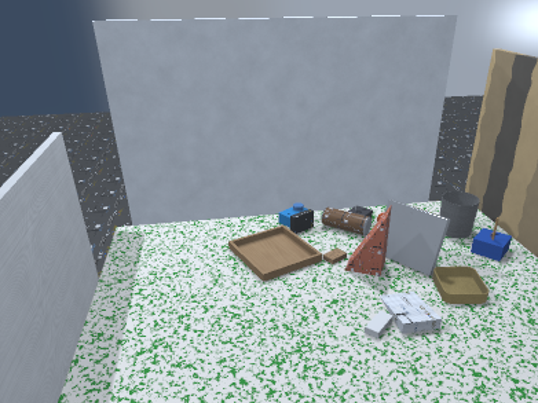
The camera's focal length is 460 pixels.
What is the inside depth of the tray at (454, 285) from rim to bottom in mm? 22
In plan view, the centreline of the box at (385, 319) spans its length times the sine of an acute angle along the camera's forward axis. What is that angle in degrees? 51
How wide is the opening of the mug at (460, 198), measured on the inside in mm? 95
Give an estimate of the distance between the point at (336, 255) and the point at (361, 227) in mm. 136
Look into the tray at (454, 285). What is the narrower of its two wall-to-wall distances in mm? 92
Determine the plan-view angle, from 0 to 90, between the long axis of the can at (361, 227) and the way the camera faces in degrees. 56
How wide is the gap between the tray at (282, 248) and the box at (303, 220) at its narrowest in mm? 14
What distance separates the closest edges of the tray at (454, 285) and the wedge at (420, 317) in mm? 50
